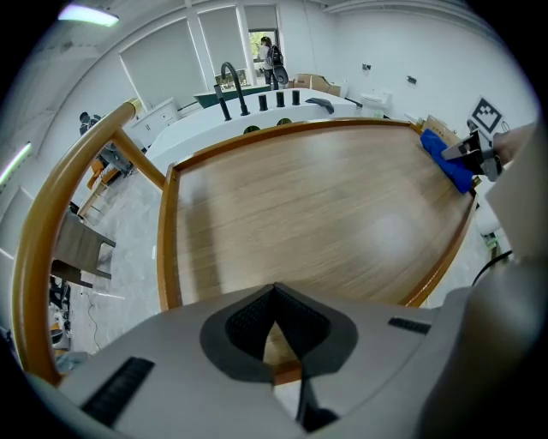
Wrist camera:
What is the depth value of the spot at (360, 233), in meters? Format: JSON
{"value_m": 0.121}

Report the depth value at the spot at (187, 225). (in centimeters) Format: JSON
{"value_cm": 14.2}

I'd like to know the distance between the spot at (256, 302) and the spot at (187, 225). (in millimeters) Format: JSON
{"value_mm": 123}

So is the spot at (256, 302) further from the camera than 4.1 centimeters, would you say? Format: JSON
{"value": true}

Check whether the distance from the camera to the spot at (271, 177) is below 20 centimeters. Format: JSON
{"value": true}

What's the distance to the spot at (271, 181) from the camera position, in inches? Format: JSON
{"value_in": 6.3}

